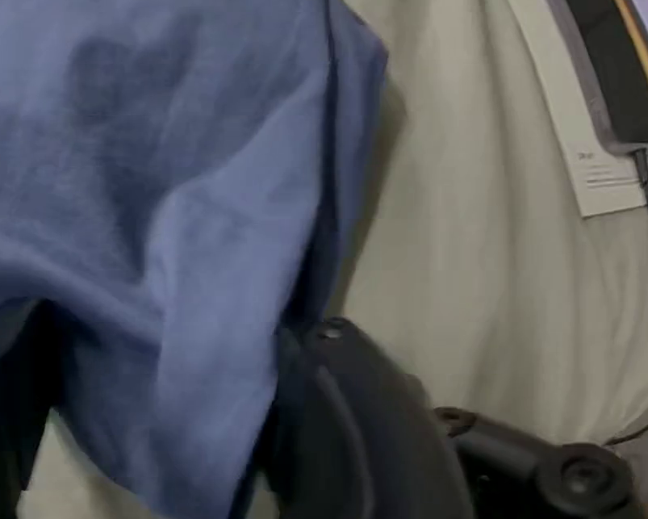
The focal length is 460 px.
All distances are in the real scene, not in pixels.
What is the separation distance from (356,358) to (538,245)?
0.12 m

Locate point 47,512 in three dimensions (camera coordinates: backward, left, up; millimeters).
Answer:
(-104, 66, -77)

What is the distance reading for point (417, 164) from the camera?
0.533 ft

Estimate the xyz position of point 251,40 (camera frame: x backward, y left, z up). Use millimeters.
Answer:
(-138, 21, 71)

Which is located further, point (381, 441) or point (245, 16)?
point (245, 16)

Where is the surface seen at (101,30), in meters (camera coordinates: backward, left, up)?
(-0.114, 0.065, 0.068)

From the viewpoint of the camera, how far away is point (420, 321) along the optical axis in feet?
0.51

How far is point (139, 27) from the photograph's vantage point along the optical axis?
12.0 cm

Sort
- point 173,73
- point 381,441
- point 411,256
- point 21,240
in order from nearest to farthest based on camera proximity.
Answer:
point 381,441
point 21,240
point 173,73
point 411,256

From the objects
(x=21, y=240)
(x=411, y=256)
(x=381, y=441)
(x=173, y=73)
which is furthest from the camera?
(x=411, y=256)

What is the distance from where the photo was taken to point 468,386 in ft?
0.53

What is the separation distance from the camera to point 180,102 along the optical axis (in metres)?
0.13

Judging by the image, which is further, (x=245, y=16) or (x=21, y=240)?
(x=245, y=16)

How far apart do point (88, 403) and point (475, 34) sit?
20.5cm

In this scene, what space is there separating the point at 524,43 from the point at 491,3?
0.03 m

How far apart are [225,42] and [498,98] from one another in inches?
4.75

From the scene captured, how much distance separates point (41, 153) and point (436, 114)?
139mm

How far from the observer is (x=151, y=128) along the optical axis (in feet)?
0.41

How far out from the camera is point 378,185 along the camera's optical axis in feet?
0.51

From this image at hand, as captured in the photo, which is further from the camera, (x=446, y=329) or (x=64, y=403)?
(x=446, y=329)

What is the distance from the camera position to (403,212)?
15.7cm

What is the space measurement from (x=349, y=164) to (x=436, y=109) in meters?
0.05

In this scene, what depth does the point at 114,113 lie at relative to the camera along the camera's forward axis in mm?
117
